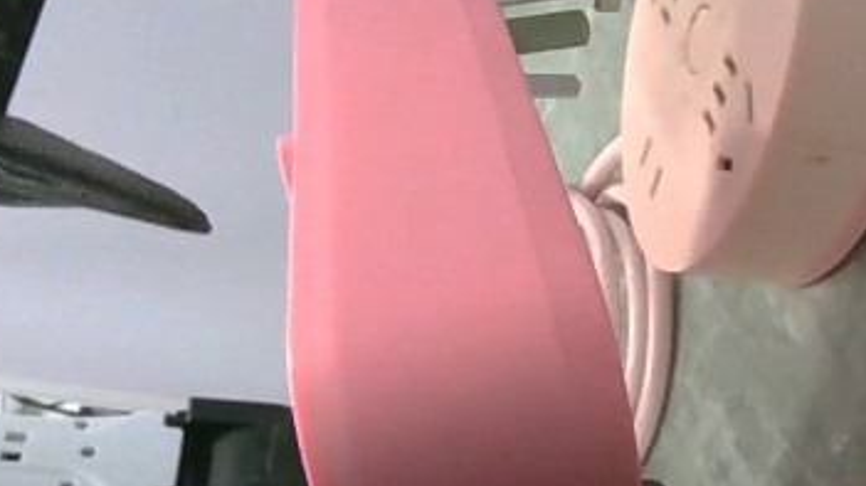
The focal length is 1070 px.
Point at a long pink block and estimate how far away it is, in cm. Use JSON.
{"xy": [460, 403], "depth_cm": 9.9}
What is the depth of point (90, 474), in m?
0.44
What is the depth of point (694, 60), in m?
0.23
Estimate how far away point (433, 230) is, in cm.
11.0
